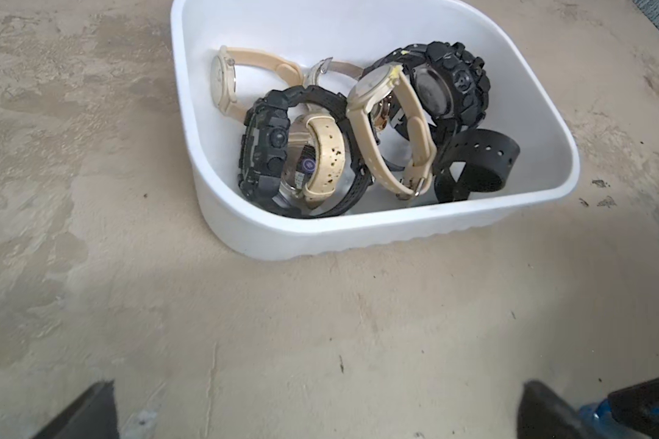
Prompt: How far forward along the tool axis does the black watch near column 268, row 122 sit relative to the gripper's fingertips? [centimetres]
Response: 13.2 centimetres.

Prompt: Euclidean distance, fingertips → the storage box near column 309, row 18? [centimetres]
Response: Close to 23.1 centimetres.

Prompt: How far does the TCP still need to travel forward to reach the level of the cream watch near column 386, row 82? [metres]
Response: It's 0.160 metres.

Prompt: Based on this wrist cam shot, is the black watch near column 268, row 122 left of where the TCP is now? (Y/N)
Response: Y.

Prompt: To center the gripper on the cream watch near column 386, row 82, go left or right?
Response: right

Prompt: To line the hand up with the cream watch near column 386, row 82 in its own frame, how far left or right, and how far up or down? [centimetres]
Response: Move 3.7 centimetres to the right and 2.5 centimetres up.

